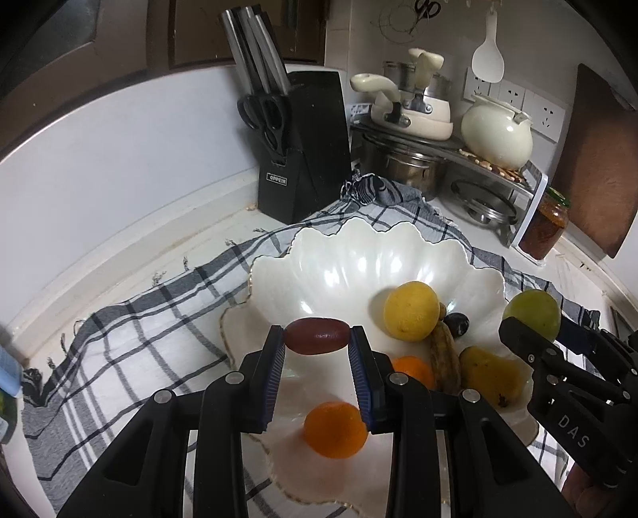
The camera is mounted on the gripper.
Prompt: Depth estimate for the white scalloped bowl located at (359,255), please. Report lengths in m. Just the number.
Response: 0.268

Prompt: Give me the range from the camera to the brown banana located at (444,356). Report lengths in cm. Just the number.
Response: 18.7

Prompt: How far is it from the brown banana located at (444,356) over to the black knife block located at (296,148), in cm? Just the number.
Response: 29.8

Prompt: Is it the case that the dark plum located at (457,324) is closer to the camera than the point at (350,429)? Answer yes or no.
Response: no

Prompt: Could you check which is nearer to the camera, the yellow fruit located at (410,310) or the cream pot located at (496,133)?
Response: yellow fruit

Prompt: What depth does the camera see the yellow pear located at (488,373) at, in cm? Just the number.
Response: 16.0

